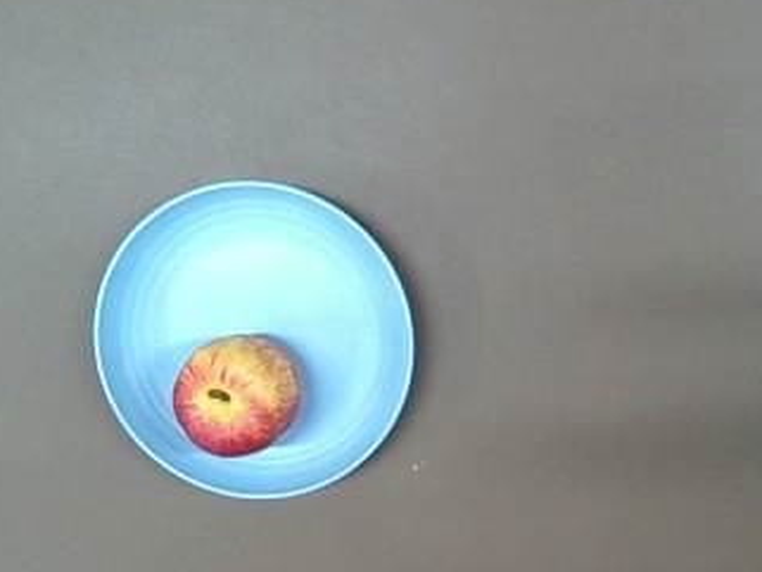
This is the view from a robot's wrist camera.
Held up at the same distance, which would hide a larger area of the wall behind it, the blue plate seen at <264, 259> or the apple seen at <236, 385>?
the blue plate
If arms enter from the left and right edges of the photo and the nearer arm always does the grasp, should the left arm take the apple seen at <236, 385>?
yes
